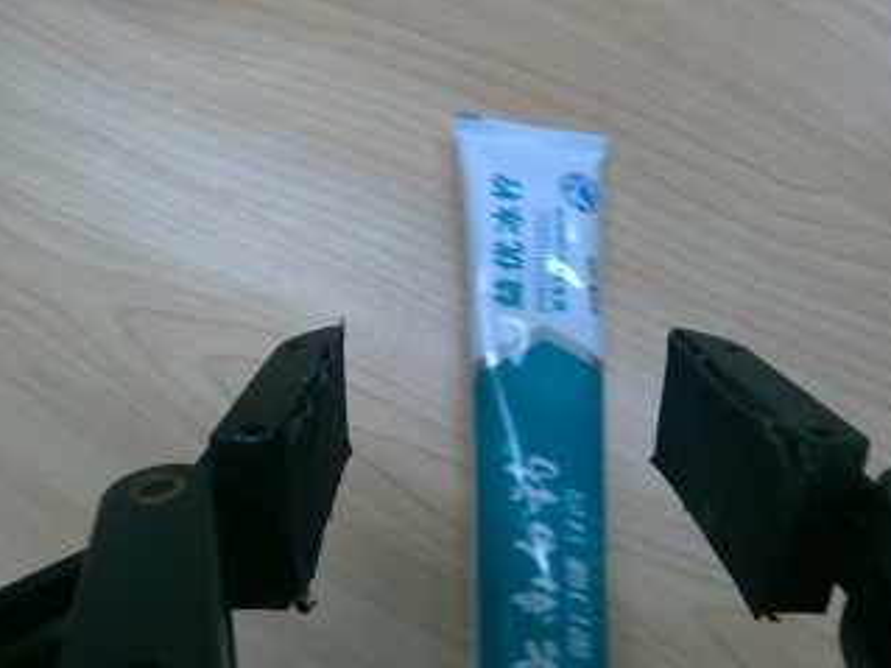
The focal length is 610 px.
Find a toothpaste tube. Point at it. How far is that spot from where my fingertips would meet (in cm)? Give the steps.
Where the fingertips would meet: at (499, 367), depth ≈ 11.2 cm
Toothpaste tube: at (529, 166), depth ≈ 17.1 cm
Forward = object depth - fingertip depth = 17.1 - 11.2 = 5.9 cm
Right of the fingertips ≈ 1.3 cm
Down from the fingertips ≈ -5.3 cm
Total distance = √(forward² + right² + down²) = √(5.9² + 1.3² + (-5.3)²) = 8.0 cm
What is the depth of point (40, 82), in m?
0.184
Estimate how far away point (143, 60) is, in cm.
18.7
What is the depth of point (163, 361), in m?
0.167
